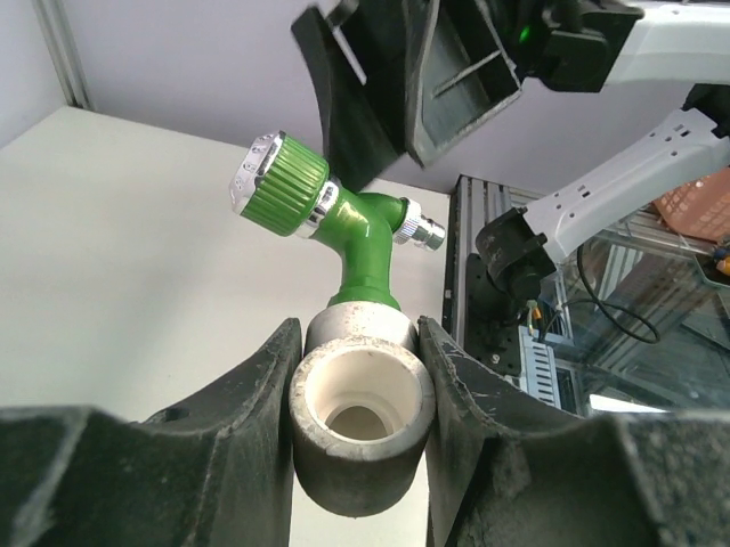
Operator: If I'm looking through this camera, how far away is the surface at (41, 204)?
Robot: That's 62.0 centimeters.
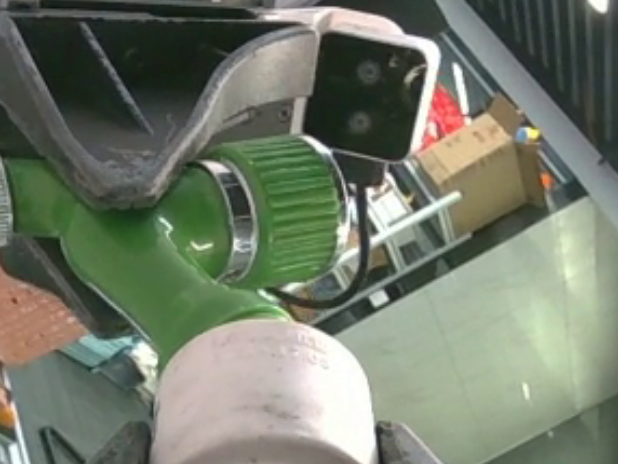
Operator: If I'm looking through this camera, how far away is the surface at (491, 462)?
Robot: That's 495.5 centimeters.
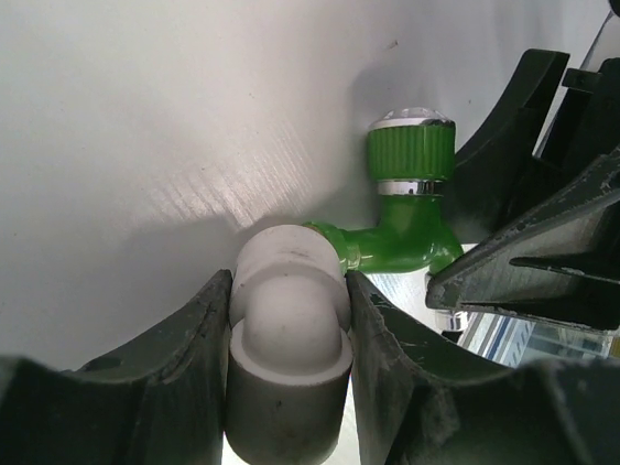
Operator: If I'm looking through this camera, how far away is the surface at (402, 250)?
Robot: That's 18.2 centimeters.
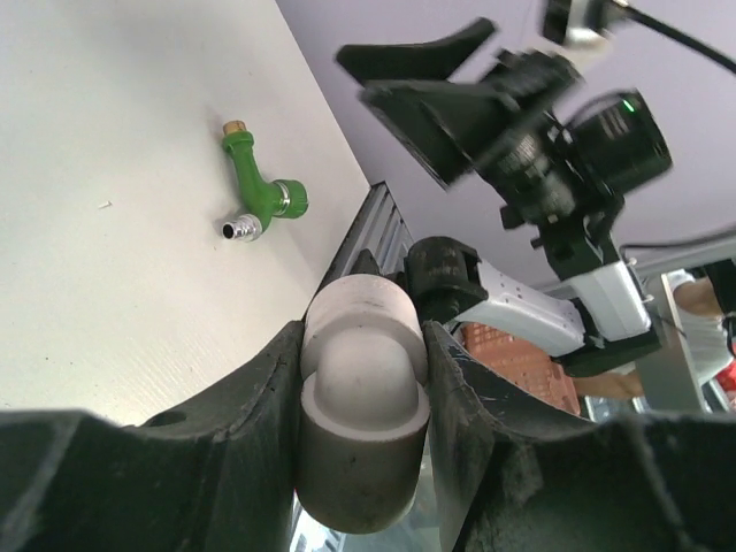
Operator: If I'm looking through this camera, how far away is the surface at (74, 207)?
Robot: That's 25.8 centimeters.
